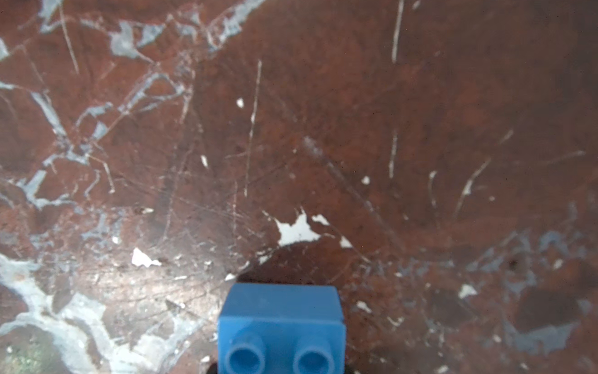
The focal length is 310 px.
1. Quick one: depth of the desk at (465,92)? Round it.
8 centimetres
2. Let me check the distance from the blue brick at (281,320) to the desk at (465,92). Round it.
7 centimetres
3. So is the spot at (474,73) further from the camera than 10 centimetres, would you say?
No
4. please estimate depth for the blue brick at (281,320)
Round it.
7 centimetres
5. What's the range from the camera to the spot at (491,246)? Round it.
9 centimetres
6. Along the viewing direction, how far away is the spot at (370,94)? Round it.
8 centimetres
7. depth from camera for the spot at (29,224)
Round it.
9 centimetres
8. Is the spot at (43,231) less than 7 centimetres out from the lens?
No
